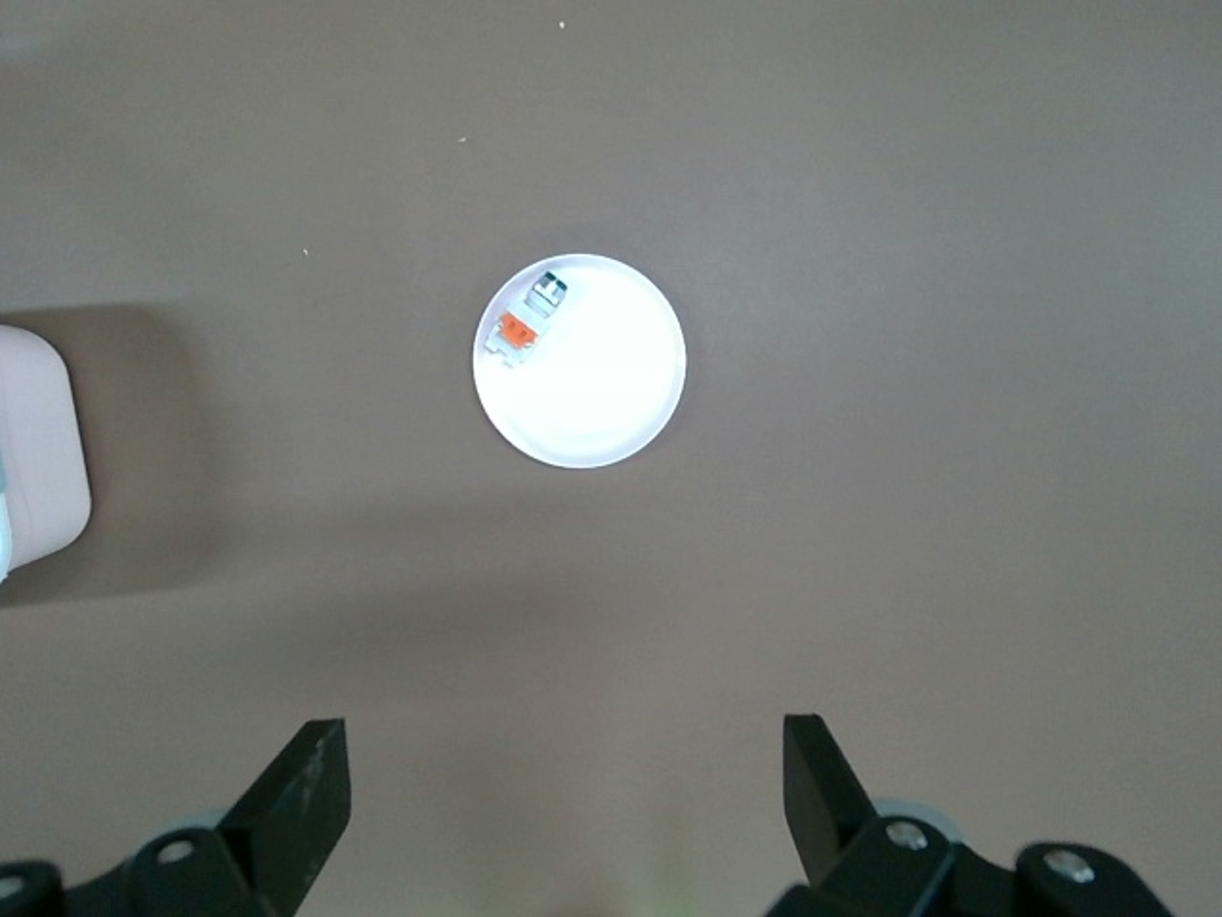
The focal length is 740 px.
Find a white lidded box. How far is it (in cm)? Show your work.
Pixel: (35, 449)
Edge pixels: (45, 341), (45, 556)
Apparent size = 556 - 341 = 215 px
Actual size: about 18.2 cm
Depth = focal length * actual size / apparent size = 740 * 18.2 / 215 = 62.6 cm
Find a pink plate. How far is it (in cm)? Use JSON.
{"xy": [611, 390], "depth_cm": 66.0}
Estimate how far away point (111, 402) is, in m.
0.650
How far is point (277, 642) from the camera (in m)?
0.678
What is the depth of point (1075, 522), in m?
0.688
